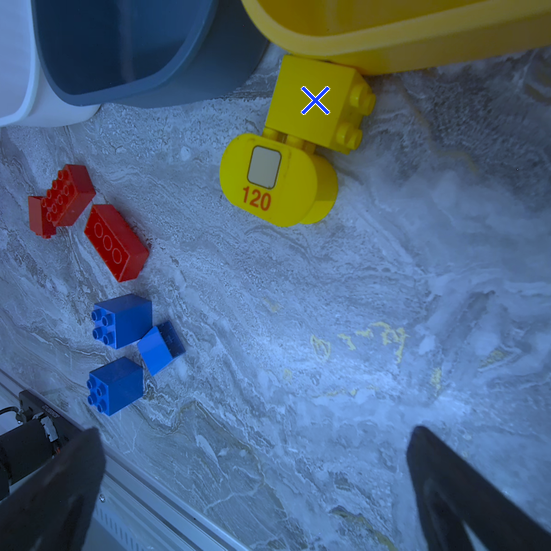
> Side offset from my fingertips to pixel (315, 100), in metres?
It's 0.032 m right.
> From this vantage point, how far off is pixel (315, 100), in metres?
About 0.147 m.
